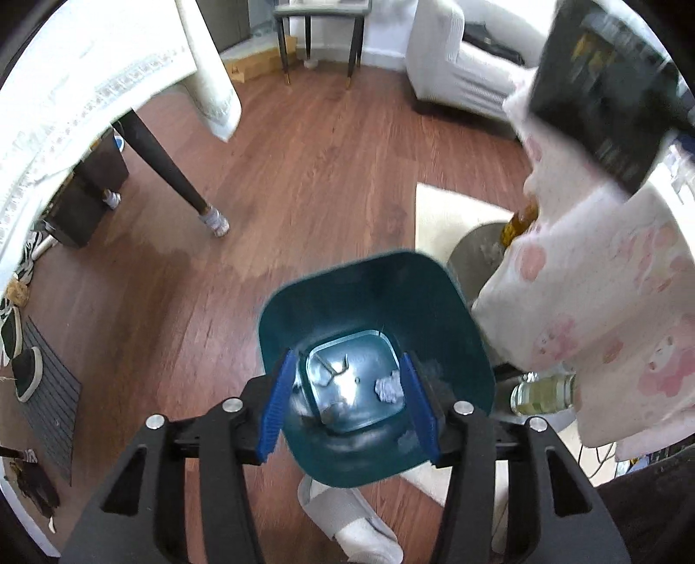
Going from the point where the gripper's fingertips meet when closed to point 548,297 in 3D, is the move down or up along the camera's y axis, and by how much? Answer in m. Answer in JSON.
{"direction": "up", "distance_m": 0.026}

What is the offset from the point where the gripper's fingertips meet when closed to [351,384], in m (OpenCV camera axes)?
(0.012, 0.154, 0.367)

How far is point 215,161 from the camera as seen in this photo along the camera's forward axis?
74.6 cm

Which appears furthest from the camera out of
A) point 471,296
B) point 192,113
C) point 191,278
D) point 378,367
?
point 192,113

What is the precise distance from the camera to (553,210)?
184 mm

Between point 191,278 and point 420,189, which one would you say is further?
point 420,189

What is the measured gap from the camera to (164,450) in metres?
0.05

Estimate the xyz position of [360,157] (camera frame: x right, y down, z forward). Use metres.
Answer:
(0.049, -0.412, 0.775)

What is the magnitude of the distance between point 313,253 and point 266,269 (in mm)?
118

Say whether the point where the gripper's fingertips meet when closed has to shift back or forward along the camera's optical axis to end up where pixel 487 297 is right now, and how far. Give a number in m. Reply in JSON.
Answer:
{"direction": "forward", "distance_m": 0.093}

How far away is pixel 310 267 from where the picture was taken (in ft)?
2.00

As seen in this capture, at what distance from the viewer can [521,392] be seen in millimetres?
364

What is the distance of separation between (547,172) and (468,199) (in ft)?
2.00

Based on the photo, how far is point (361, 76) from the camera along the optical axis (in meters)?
1.09

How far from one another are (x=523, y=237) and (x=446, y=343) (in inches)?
7.97

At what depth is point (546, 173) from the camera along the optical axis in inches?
7.27

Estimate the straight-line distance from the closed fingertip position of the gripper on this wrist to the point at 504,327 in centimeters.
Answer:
17.8

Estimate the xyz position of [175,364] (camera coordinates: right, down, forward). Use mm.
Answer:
(-380, 173, 492)

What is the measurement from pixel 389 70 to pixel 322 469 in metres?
1.75

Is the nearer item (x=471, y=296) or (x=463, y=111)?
(x=471, y=296)

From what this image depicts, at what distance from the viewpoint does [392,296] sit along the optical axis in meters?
0.41

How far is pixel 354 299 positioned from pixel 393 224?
34.8 cm

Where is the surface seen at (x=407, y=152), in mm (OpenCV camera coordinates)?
(210, -454, 804)

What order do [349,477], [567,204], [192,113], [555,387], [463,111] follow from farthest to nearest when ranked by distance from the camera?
1. [463,111]
2. [192,113]
3. [555,387]
4. [349,477]
5. [567,204]

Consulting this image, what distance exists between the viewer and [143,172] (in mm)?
730

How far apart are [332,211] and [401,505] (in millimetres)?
720

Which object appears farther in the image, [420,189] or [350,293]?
[420,189]
